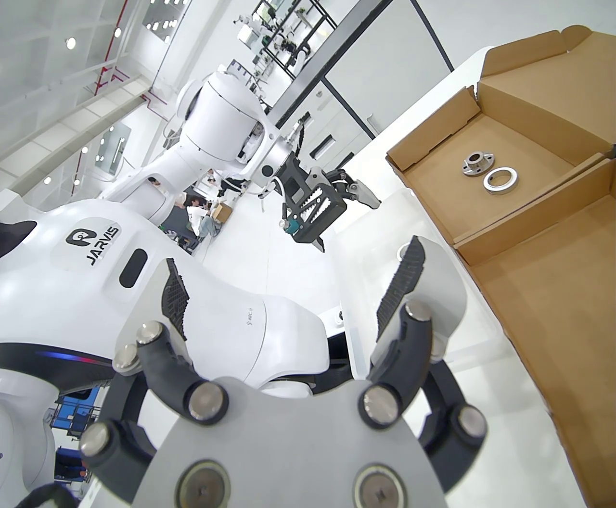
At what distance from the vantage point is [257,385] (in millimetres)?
455

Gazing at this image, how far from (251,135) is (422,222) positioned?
378 mm

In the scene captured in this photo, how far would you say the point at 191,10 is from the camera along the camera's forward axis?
4031 mm

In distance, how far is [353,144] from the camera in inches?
39.05

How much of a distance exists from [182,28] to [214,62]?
807mm

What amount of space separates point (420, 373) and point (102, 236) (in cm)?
40.8

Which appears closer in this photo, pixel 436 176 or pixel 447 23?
pixel 436 176

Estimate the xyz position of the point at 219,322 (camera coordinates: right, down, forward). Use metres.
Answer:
(-0.140, 0.140, 0.428)

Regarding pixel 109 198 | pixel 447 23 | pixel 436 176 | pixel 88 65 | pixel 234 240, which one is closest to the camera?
pixel 109 198

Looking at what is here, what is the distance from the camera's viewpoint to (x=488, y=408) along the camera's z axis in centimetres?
27.7

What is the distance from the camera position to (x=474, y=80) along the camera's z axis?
0.540 m

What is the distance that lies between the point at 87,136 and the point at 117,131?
0.922 m

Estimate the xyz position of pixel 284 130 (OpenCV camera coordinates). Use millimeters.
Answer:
(-47, -474, 941)

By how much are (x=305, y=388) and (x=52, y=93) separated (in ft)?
20.782

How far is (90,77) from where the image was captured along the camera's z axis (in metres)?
4.456

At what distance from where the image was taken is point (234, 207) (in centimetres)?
464.0

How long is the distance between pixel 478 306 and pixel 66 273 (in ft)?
1.861

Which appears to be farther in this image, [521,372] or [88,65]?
[88,65]

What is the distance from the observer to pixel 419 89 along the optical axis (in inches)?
33.83

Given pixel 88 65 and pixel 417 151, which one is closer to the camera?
pixel 417 151

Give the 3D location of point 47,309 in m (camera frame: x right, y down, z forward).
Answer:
(-0.292, 0.074, 0.261)

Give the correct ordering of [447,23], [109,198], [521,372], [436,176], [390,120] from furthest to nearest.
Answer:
[447,23], [390,120], [436,176], [109,198], [521,372]

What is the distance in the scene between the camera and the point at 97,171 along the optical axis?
5285mm
